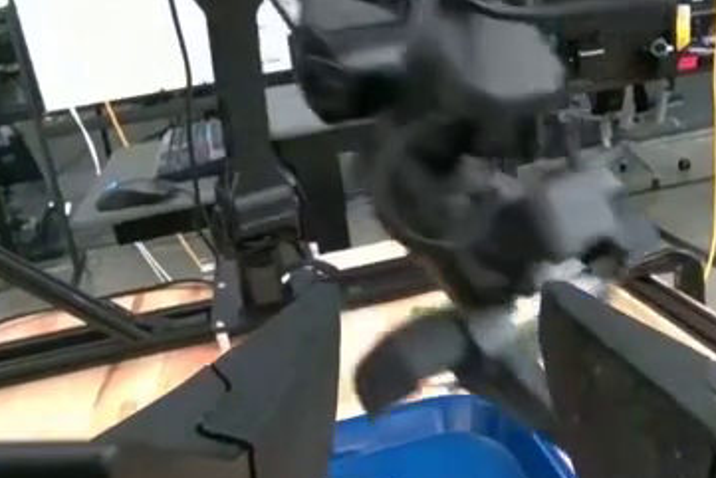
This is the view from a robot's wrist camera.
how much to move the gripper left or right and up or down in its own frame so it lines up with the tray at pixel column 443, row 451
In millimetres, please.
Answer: right: 30, then down: 283
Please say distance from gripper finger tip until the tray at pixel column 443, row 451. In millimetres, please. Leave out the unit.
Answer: 396
